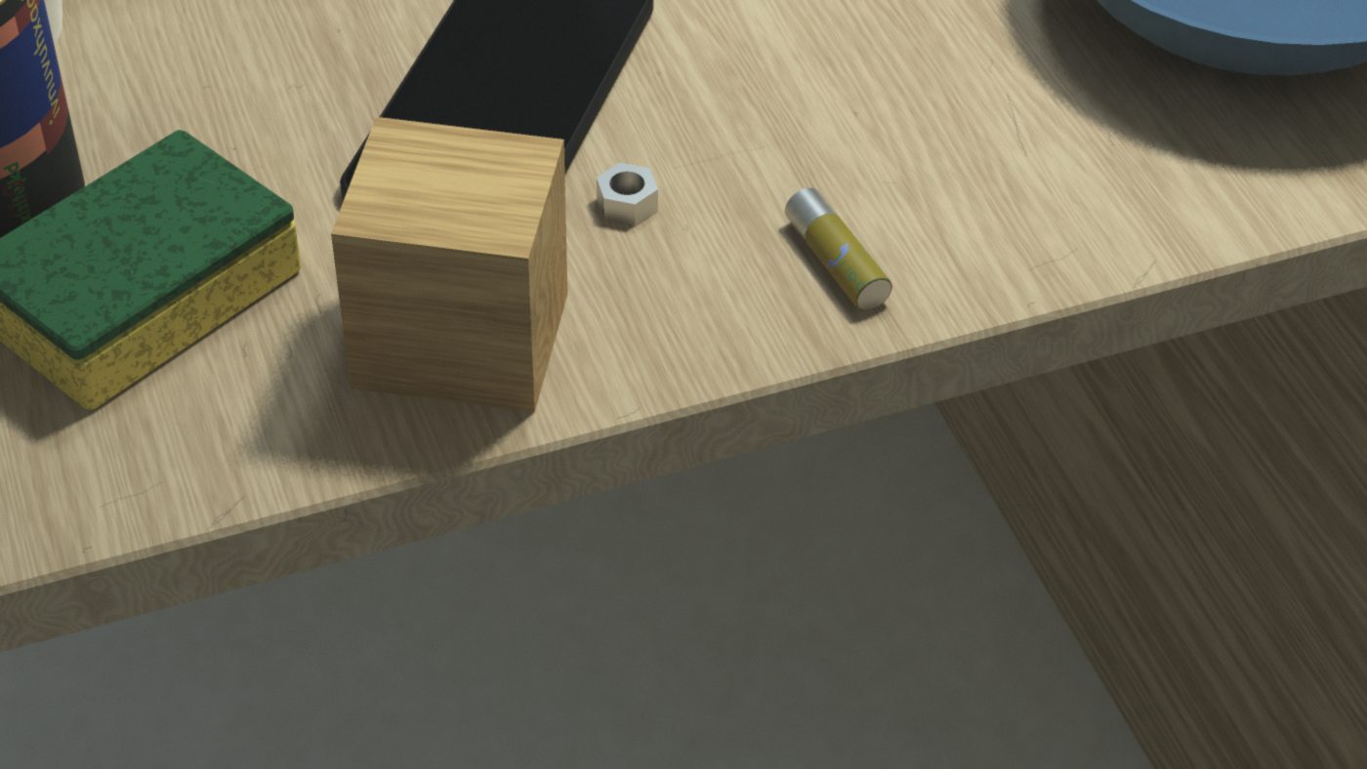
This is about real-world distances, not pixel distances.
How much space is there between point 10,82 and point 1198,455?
2.803 ft

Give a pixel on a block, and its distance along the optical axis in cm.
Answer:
[452,263], 72.3 cm

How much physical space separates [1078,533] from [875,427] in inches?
9.12

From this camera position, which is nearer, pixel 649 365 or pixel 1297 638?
pixel 649 365

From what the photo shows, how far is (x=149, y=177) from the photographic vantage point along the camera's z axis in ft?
2.609

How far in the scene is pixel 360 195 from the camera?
0.734m

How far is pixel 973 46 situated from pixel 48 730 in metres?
0.957

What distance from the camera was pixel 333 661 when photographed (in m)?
1.647

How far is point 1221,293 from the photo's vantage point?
2.705 ft

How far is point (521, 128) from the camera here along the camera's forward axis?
0.848m

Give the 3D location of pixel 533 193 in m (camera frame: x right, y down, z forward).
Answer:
(-0.046, -0.059, 0.736)

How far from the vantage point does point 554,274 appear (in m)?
0.769

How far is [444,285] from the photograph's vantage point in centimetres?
73.0

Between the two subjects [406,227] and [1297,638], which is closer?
[406,227]

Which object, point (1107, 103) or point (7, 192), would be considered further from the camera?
point (1107, 103)

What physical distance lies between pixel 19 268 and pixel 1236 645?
88.5 centimetres

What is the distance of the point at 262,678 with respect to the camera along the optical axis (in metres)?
1.636

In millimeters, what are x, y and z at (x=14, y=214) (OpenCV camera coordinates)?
(-221, -56, 787)

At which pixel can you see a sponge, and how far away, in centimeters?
[141,266], 76.6 centimeters
